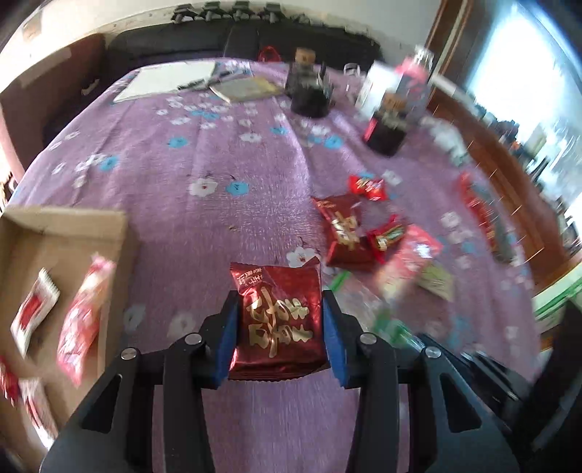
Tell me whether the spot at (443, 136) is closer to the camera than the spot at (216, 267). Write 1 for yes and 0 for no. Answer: 0
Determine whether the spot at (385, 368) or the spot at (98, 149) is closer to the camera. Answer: The spot at (385, 368).
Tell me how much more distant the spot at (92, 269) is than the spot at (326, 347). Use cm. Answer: 2.9 centimeters.
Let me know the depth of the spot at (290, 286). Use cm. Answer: 11.4 centimeters.
